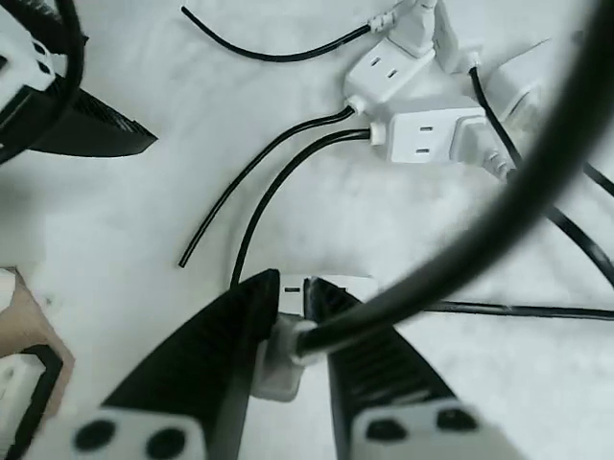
Pixel (321,44) is at a depth of 28.2 cm.
When pixel (517,92) and pixel (568,400) are compared by camera distance, the farther is pixel (517,92).
The camera depth at pixel (131,82) is 27.2 cm.
